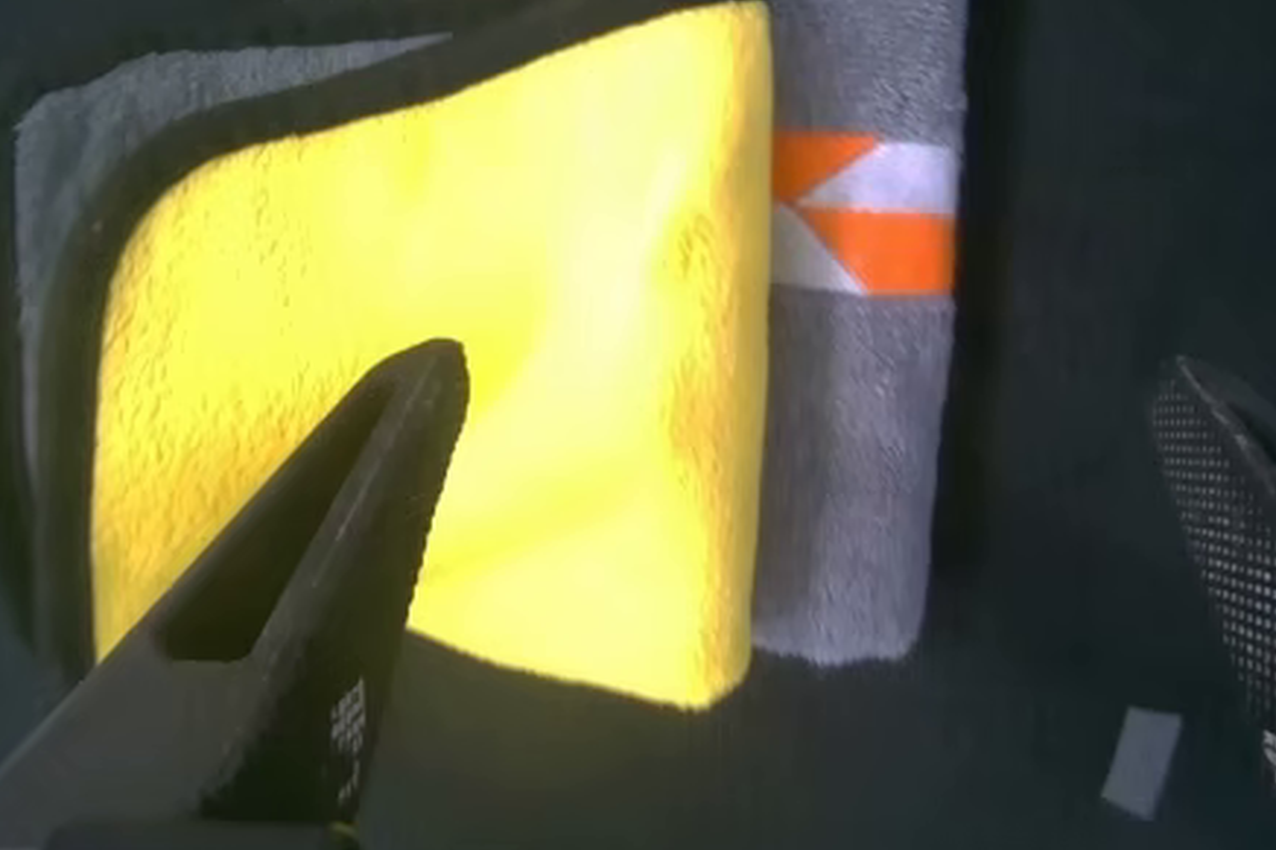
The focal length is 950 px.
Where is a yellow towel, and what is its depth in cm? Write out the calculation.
Position in the image: (529, 217)
Edge pixels: (107, 317), (763, 355)
Apparent span = √((763 − 107)² + (355 − 317)²) = 657 px
Physical span ≈ 12.4 cm
Depth = focal length × physical span ÷ apparent span = 950 × 12.4 ÷ 657 = 17.9 cm
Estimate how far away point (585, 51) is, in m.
0.17
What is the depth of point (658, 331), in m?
0.18
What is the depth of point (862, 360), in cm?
20.4
